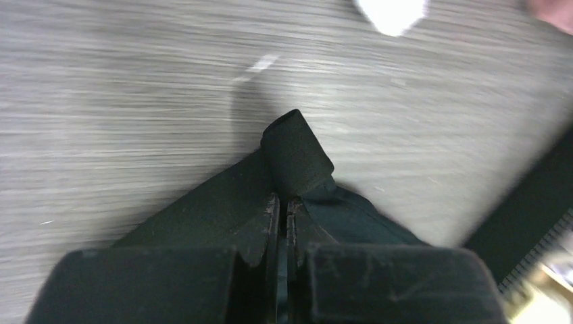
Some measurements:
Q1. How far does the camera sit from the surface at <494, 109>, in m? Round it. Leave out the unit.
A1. 0.20

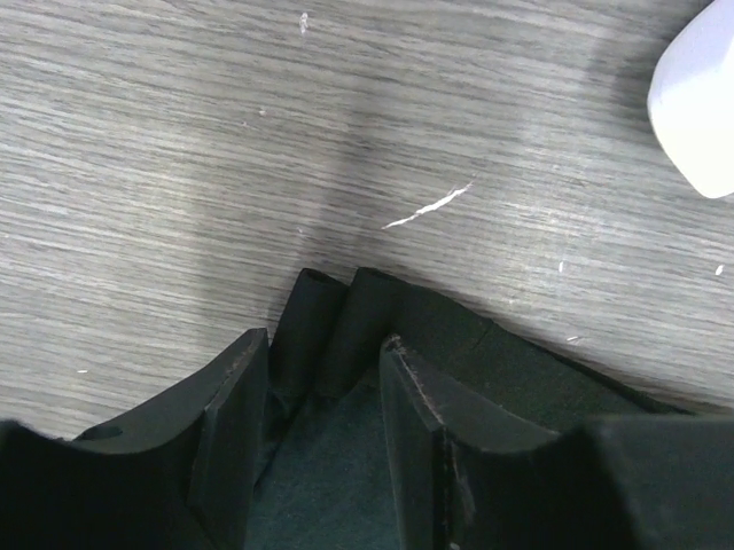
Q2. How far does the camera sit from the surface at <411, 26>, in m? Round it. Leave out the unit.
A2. 0.12

